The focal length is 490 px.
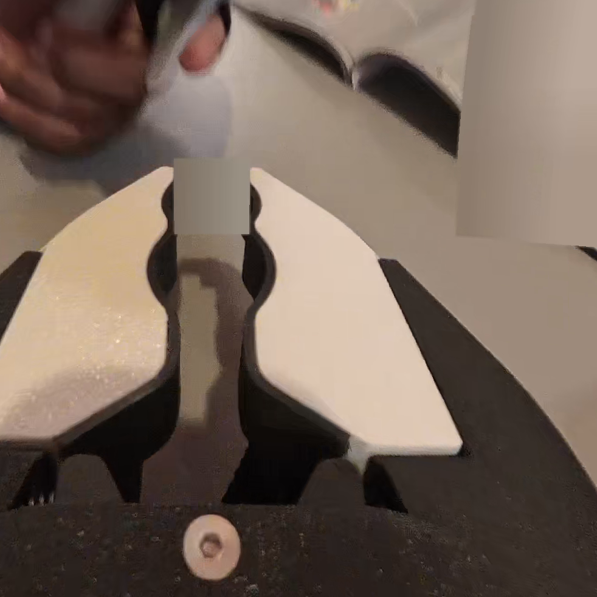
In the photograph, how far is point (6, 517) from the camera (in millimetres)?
53

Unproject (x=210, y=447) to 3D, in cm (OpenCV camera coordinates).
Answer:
(-3.4, 4.9, 18.3)

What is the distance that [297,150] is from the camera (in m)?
0.25

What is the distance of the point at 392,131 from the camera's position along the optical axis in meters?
0.26

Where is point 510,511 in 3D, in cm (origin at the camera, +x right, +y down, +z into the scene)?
(2.3, 2.3, 6.9)

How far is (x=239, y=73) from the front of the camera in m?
0.27

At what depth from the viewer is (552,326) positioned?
217 mm

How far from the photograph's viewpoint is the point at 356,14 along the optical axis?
0.27m

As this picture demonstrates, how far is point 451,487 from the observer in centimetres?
6.9

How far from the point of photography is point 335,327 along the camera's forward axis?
85 mm

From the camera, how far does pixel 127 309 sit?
8.0cm
